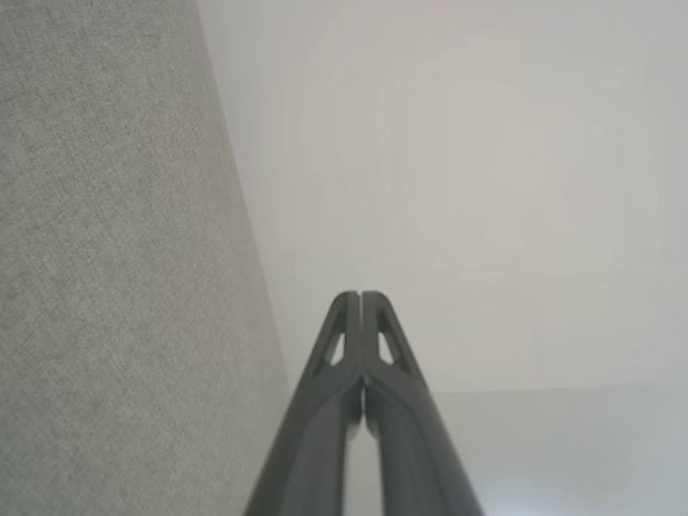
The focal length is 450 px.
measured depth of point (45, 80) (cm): 18
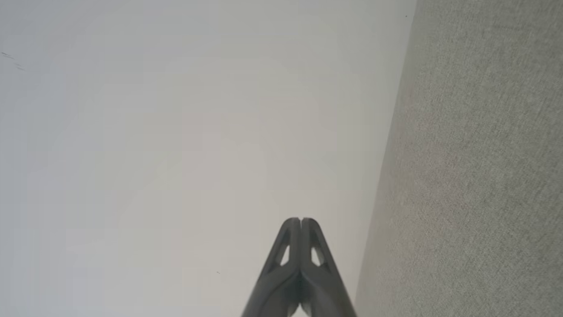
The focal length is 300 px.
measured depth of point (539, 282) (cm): 14
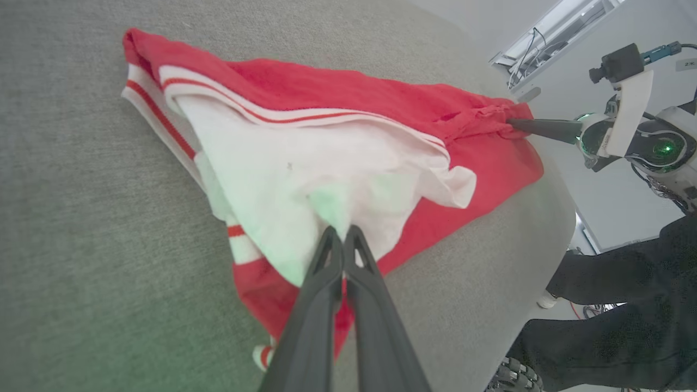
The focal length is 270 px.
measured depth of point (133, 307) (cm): 10
